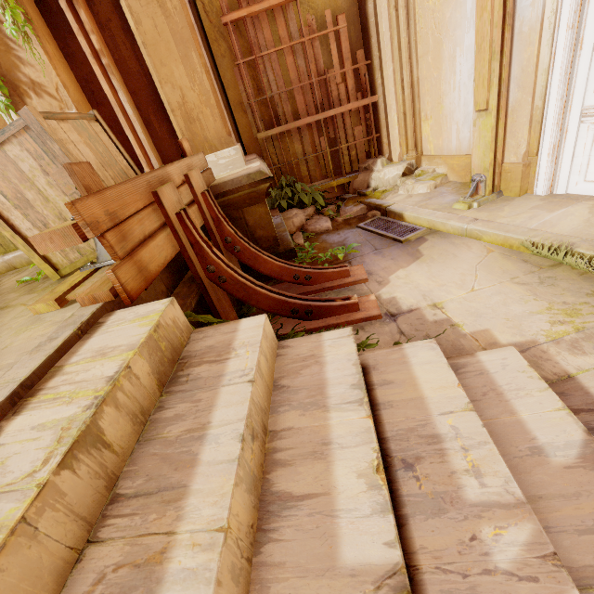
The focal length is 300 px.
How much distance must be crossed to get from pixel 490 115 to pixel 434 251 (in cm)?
171

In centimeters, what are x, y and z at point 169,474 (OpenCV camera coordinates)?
(-45, 63, 105)

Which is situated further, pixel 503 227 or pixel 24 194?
pixel 503 227

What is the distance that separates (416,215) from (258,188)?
229 cm

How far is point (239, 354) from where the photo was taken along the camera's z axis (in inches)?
59.2

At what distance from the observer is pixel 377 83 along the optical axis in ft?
16.6

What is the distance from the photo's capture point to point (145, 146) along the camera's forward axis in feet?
12.6

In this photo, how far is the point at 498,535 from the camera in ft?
3.32

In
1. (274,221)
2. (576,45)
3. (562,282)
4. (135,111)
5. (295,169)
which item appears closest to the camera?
(562,282)

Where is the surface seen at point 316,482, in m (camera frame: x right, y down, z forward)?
(0.07, 0.69, 1.11)

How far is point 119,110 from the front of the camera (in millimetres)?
3635

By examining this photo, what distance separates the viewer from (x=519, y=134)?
11.6 feet

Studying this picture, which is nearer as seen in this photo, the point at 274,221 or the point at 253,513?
the point at 253,513

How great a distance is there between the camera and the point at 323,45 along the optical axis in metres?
4.93

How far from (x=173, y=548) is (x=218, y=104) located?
4333 millimetres

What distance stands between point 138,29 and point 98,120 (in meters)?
1.54

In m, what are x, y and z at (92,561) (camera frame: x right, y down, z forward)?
(-0.60, 0.78, 0.88)

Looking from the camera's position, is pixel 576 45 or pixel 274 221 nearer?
pixel 576 45

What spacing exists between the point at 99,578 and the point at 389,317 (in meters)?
2.46

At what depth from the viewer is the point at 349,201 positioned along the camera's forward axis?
18.0ft

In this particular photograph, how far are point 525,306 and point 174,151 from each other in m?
4.53

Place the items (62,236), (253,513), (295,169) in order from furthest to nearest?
(295,169) → (62,236) → (253,513)

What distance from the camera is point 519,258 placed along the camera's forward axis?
9.75 feet
